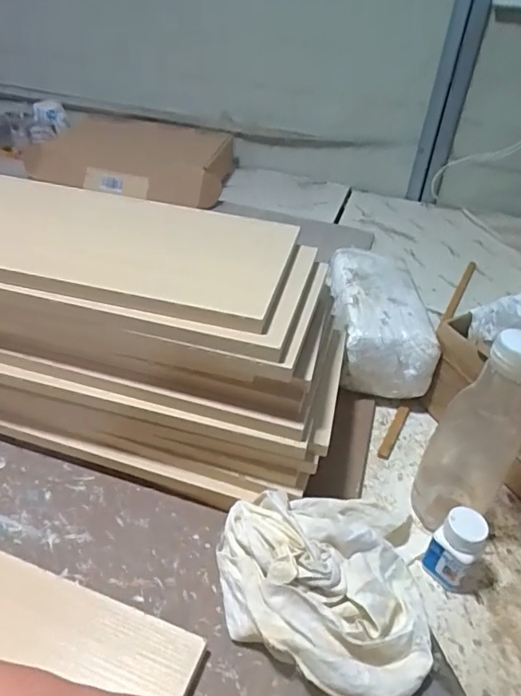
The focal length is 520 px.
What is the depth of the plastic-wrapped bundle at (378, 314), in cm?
74.0
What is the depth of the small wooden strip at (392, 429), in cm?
65.7
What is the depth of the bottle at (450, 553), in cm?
48.8
